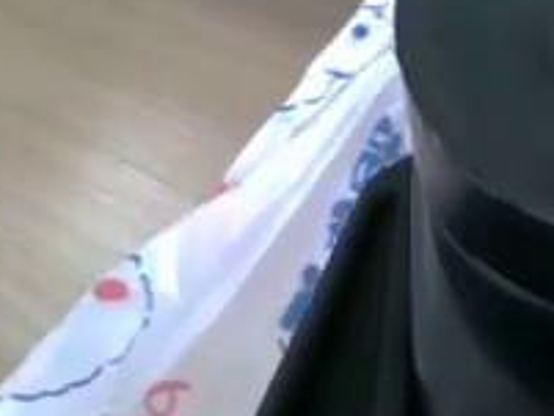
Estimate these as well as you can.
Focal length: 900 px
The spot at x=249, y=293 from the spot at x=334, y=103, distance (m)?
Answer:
0.080
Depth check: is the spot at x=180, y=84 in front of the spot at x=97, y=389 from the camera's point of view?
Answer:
No
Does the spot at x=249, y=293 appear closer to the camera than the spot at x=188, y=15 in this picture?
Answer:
Yes
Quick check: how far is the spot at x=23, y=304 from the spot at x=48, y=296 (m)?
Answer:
0.013
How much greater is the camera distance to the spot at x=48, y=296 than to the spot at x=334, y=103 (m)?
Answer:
0.115
